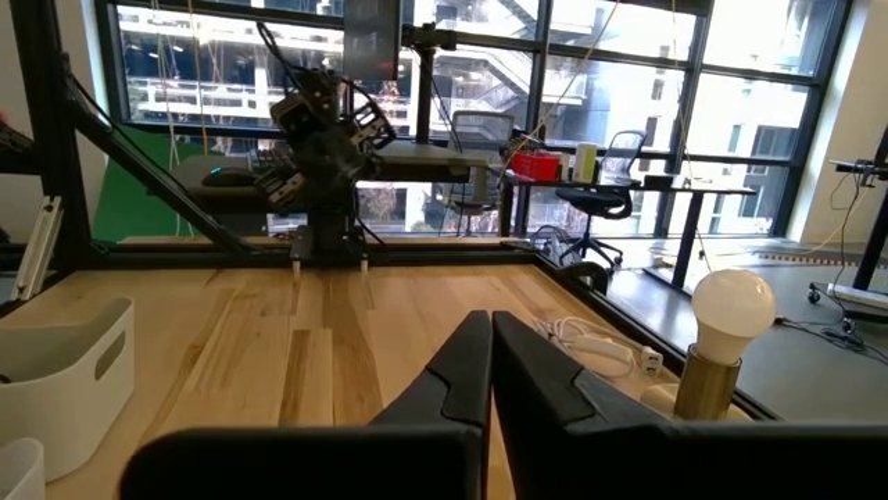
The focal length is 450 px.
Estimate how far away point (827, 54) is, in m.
4.57
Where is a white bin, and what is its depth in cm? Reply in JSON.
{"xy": [47, 349], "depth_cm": 38.7}
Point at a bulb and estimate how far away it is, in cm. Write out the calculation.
Location: (736, 306)
Endpoints: (733, 270), (733, 364)
Size in the image = 364 − 270 = 94 px
Real size ≈ 7.6 cm
Depth = focal length × real size ÷ size in the image = 450 × 7.6 ÷ 94 = 36.4 cm
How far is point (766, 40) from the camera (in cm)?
440.9
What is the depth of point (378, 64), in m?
1.15
